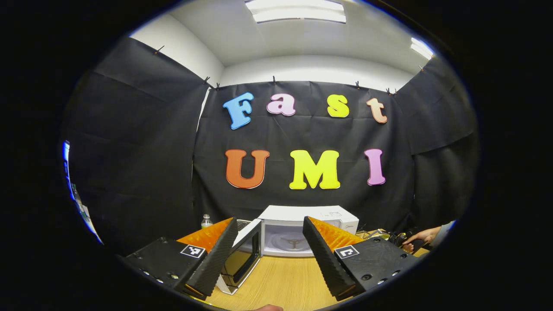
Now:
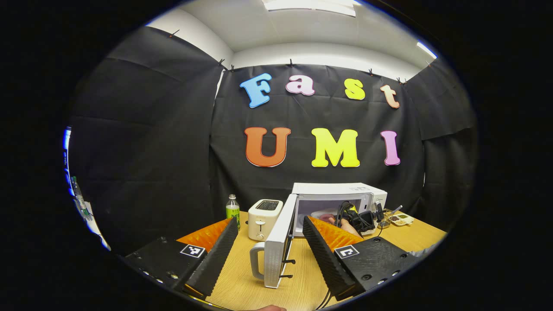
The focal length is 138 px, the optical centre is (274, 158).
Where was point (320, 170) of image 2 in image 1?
[298, 192]
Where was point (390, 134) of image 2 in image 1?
[375, 153]
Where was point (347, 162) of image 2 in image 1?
[326, 184]
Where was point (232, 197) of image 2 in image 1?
[206, 216]
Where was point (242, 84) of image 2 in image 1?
[225, 104]
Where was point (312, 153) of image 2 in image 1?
[290, 176]
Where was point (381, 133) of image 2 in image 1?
[365, 152]
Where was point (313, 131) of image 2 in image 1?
[292, 153]
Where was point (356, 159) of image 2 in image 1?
[336, 180]
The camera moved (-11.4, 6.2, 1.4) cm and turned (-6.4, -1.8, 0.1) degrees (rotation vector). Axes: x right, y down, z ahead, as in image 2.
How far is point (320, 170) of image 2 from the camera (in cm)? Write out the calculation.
In image 1: (298, 192)
Lens distortion: too large to triangulate
Depth ≈ 82.3 cm
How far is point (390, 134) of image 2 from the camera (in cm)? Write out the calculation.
In image 1: (375, 153)
Lens distortion: too large to triangulate
Depth ≈ 73.5 cm
